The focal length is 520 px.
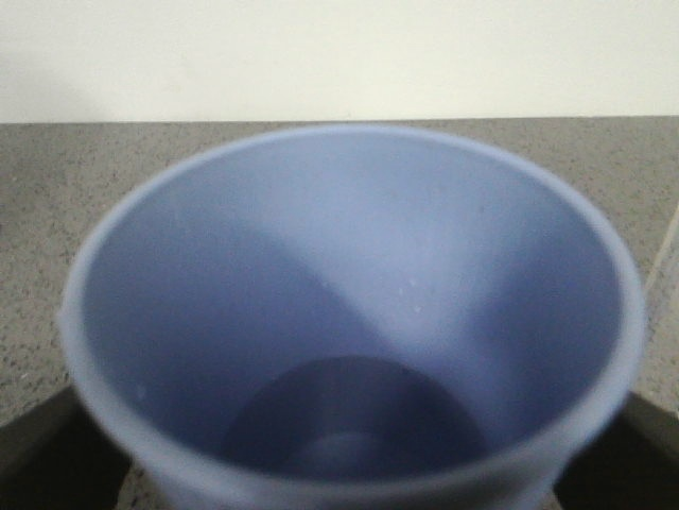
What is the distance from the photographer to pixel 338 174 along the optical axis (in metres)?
0.115

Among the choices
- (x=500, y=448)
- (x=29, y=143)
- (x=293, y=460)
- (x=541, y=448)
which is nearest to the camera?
(x=541, y=448)

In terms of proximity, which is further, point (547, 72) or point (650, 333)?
point (547, 72)

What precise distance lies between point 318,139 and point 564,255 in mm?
55

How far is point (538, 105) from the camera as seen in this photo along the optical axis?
1.232 feet

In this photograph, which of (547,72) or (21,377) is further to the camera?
(547,72)

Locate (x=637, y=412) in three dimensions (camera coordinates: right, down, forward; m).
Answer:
(0.044, 0.025, 0.078)

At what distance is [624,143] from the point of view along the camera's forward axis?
1.116 feet

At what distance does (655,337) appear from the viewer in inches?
8.23

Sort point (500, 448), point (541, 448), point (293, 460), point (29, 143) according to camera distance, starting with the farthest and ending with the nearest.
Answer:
point (29, 143), point (293, 460), point (500, 448), point (541, 448)

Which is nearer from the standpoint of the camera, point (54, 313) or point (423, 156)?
point (423, 156)

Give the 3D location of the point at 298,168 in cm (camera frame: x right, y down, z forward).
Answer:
(-1.0, -1.6, 11.3)

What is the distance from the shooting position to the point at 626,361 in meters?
0.063

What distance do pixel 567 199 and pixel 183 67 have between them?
13.20 inches

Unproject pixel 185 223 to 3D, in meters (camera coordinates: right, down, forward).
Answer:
(-0.030, -0.004, 0.100)

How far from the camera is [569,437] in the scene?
58 mm

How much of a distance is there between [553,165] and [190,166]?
0.273 m

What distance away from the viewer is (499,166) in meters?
0.100

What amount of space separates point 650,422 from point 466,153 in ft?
0.183

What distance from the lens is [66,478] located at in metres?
0.075

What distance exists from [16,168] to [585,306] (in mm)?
353

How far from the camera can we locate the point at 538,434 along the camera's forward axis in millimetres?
91

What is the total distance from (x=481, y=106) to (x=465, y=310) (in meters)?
0.297
